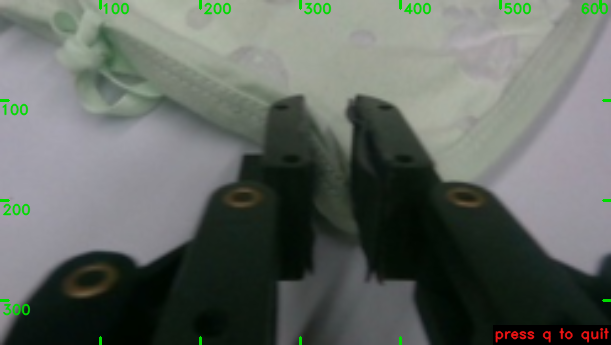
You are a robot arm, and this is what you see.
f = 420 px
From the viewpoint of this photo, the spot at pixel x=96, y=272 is 6 centimetres away.
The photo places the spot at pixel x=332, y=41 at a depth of 15 centimetres.
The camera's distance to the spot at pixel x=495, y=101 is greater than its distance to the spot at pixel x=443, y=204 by 7 centimetres.
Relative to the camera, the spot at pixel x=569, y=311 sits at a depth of 5 centimetres.
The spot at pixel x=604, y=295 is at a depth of 6 centimetres.
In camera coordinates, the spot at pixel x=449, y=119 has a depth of 13 centimetres.
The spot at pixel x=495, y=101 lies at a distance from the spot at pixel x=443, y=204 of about 8 centimetres.
